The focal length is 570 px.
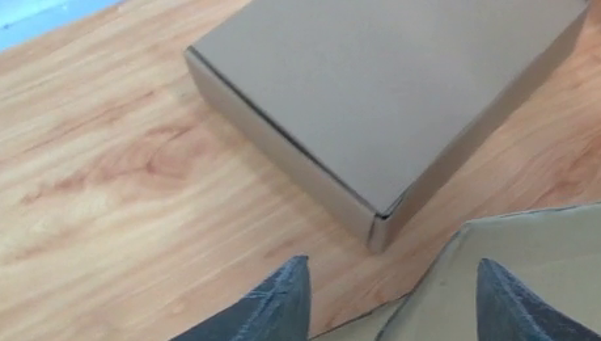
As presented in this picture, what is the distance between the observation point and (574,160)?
1.445ft

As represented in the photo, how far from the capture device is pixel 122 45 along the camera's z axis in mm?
499

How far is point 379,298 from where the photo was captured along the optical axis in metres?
0.401

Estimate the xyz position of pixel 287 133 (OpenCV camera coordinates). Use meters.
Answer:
(-0.007, -0.025, 0.388)

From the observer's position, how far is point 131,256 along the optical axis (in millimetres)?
423

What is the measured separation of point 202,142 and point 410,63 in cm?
17.1

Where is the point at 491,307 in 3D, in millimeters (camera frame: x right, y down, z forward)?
(42, 30, 120)

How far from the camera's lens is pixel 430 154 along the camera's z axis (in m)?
0.376

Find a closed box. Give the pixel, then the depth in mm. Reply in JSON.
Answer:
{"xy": [394, 54], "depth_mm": 411}

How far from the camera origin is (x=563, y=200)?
0.427 meters

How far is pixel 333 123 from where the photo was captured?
1.277ft

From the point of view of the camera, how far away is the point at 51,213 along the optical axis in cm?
43.9

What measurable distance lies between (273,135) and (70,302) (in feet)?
0.585

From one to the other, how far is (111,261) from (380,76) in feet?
0.754

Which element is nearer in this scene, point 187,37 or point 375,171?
point 375,171

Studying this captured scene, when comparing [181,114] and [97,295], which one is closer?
[97,295]

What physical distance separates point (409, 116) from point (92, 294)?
0.820ft

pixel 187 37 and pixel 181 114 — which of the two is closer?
pixel 181 114
